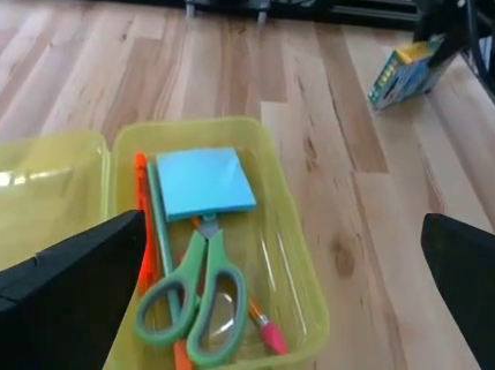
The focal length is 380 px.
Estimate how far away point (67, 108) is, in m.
0.394
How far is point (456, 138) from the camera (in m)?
0.438
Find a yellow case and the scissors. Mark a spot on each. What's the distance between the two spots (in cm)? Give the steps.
Yellow case: pixel (23, 191), depth ≈ 32.1 cm
Scissors: pixel (205, 247), depth ≈ 28.9 cm
Offset across the image ≈ 16.8 cm
Depth offset = 32.1 - 28.9 = 3.2 cm
Straight-line distance = √(offset across the image² + depth offset²) = √(16.8² + 3.2²) = 17.1 cm
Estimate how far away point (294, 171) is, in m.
0.375
